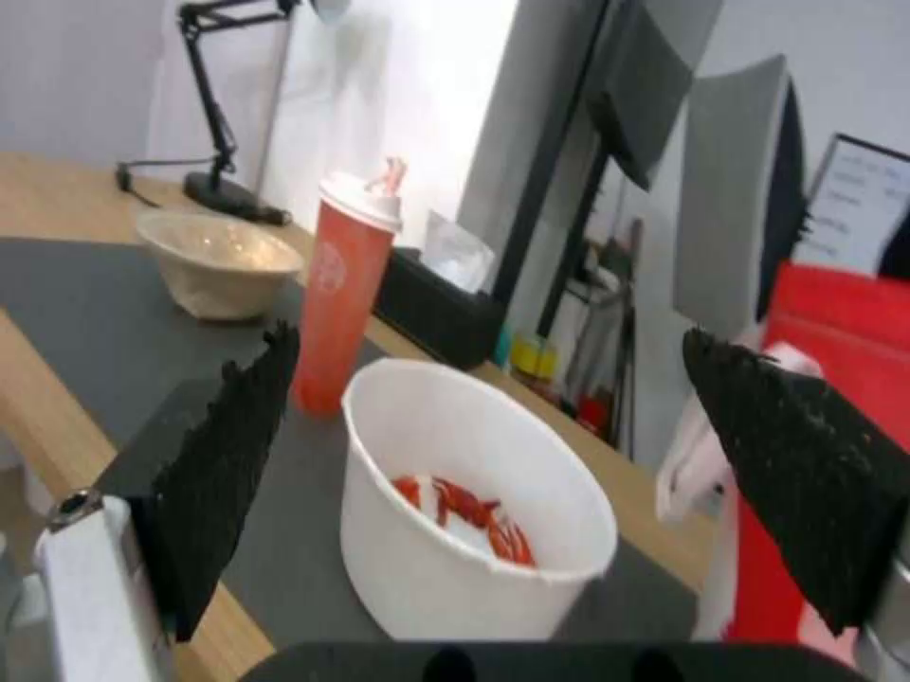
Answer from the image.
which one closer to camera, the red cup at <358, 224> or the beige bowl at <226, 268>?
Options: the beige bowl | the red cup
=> the red cup
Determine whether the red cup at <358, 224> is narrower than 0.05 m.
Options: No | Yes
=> No
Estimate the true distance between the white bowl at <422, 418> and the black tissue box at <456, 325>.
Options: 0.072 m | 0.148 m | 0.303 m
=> 0.303 m
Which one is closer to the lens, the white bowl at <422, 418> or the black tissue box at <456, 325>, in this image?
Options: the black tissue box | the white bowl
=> the white bowl
